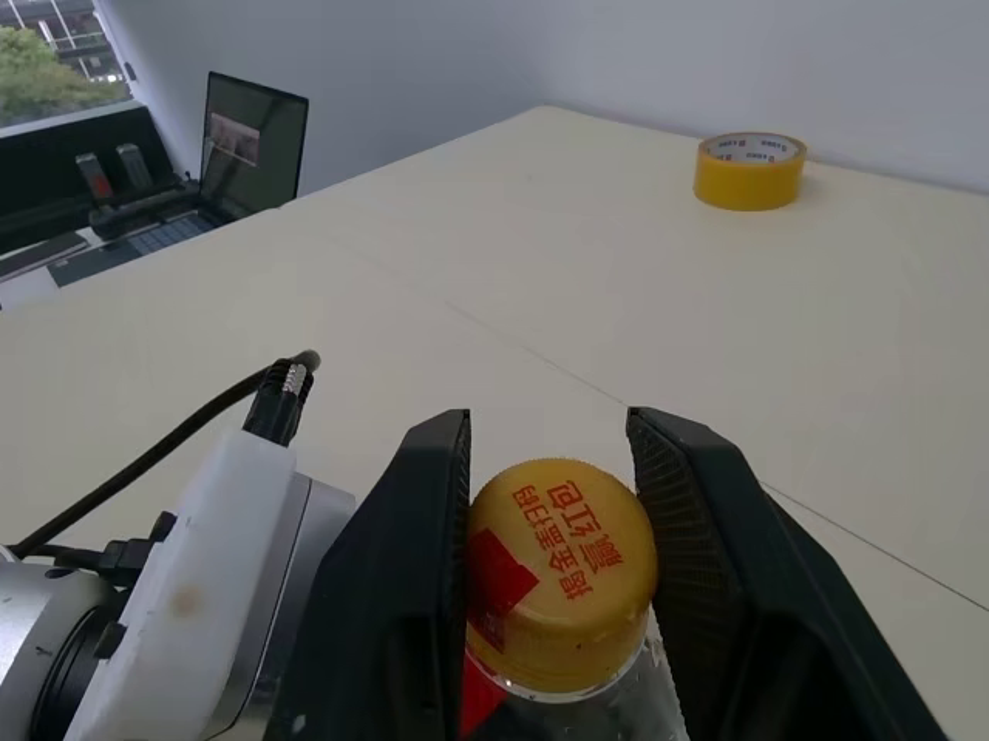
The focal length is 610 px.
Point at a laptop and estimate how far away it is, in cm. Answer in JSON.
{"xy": [255, 122], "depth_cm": 90.1}
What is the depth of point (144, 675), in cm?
8.9
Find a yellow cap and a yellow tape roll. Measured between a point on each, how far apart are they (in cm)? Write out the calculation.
Yellow cap: pixel (561, 551), depth ≈ 7.9 cm
Yellow tape roll: pixel (750, 170), depth ≈ 50.2 cm
Difference in the image plane ≈ 28.2 cm
Depth difference = 50.2 - 7.9 = 42.3 cm
Straight-line distance = sqrt(difference in the image plane^2 + depth difference^2) = sqrt(28.2^2 + 42.3^2) = 50.8 cm
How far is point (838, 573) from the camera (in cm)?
6.3
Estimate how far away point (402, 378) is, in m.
0.36
